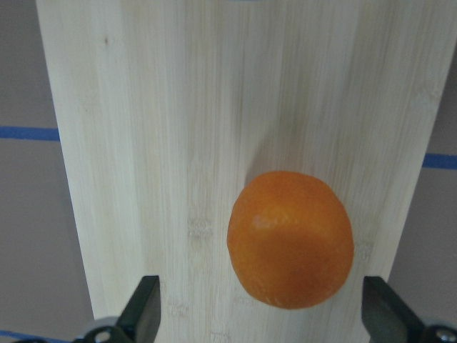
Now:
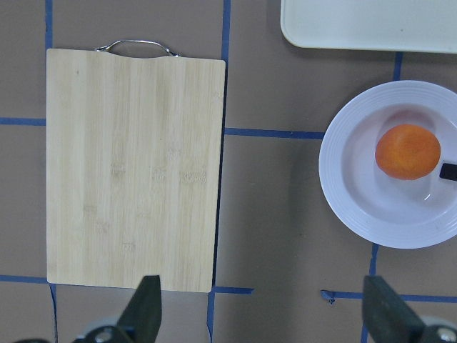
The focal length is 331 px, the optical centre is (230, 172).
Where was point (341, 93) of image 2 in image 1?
out of view
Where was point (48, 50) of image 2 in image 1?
out of view
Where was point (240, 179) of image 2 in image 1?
[438, 252]
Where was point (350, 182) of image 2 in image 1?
out of view
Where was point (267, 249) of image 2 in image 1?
out of view
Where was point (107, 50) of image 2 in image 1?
out of view
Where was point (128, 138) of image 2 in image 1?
[217, 178]
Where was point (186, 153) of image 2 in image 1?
hidden
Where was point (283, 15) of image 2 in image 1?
out of view
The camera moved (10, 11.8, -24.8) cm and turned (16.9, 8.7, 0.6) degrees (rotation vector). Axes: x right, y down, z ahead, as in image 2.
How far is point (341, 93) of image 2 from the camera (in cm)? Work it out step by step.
In image 1: out of view, so can't triangulate
Depth: about 46.6 cm
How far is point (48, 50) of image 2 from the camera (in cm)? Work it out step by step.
In image 1: out of view, so can't triangulate
Depth: about 45.0 cm
